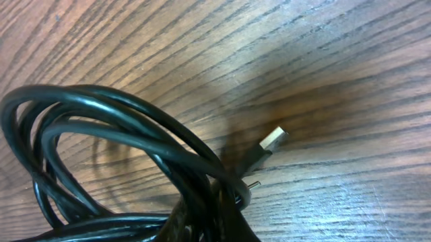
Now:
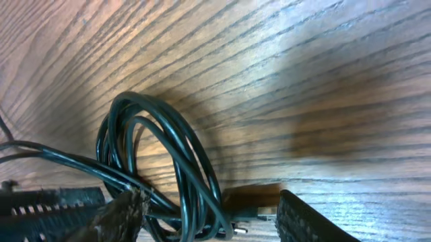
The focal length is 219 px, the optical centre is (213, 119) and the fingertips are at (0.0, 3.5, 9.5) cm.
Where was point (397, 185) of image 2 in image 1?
[395, 159]
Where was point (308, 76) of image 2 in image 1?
[298, 55]
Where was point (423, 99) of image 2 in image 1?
[412, 68]
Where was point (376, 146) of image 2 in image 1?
[371, 122]
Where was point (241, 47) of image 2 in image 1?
[227, 31]
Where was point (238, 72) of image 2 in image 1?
[226, 58]
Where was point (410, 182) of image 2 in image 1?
[407, 155]
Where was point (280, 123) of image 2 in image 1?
[272, 106]
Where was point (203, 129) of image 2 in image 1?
[191, 121]
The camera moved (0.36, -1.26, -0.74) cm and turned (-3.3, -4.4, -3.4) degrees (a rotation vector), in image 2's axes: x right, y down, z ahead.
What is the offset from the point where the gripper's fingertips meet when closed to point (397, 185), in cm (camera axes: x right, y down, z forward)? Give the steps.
Match in image 1: (395, 159)
Lens distortion: small
Without the rotation = (395, 159) rotated by (3.3, 4.4, 3.4) degrees = (421, 160)
Shift in y = 160 - 185 = -25 px
Pixels from centre = 160 - 119 = 41 px
Depth = (focal length * move down - pixels from centre * move ahead) / shift = (219 * (-1.26) - 41 * (-0.74)) / (-25) = (-275.94 - (-30.34)) / (-25) = -245.6 / (-25) = 9.8 cm
Right of the camera = (x - centre x) * depth / focal length = (397 - 213) * 9.8 / 219 = 8.2 cm
Down from the camera = (y - centre y) * depth / focal length = (185 - 119) * 9.8 / 219 = 3.0 cm
From the fingertips = (right, down, depth) - fingertips = (8.2, 3.0, 9.8) - (0.0, 3.5, 9.5) = (8.2, -0.5, 0.3) cm
Would the fingertips close on that exact spot? no
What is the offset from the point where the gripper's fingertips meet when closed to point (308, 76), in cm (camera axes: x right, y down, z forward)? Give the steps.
Match in image 1: (298, 55)
Lens distortion: small
Without the rotation = (298, 55) rotated by (3.3, 4.4, 3.4) degrees = (324, 45)
Shift in y = 45 - 76 = -31 px
Pixels from centre = 45 - 119 = -74 px
Depth = (focal length * move down - pixels from centre * move ahead) / shift = (219 * (-1.26) - (-74) * (-0.74)) / (-31) = (-275.94 - 54.76) / (-31) = -330.7 / (-31) = 10.7 cm
Right of the camera = (x - centre x) * depth / focal length = (308 - 213) * 10.7 / 219 = 4.6 cm
Down from the camera = (y - centre y) * depth / focal length = (76 - 119) * 10.7 / 219 = -2.1 cm
From the fingertips = (right, down, depth) - fingertips = (4.6, -2.1, 10.7) - (0.0, 3.5, 9.5) = (4.6, -5.6, 1.2) cm
Would the fingertips close on that exact spot? no
